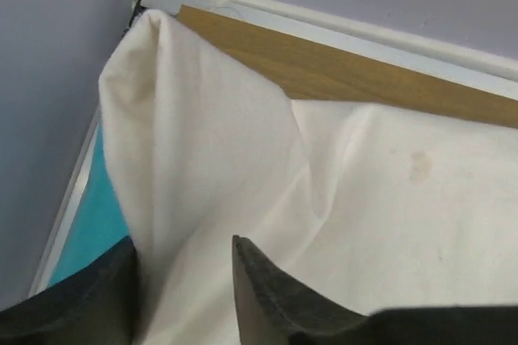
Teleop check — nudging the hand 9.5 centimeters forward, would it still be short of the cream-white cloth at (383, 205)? no
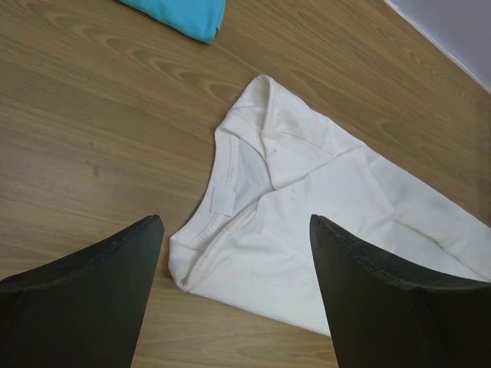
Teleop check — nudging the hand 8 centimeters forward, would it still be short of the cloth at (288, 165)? yes
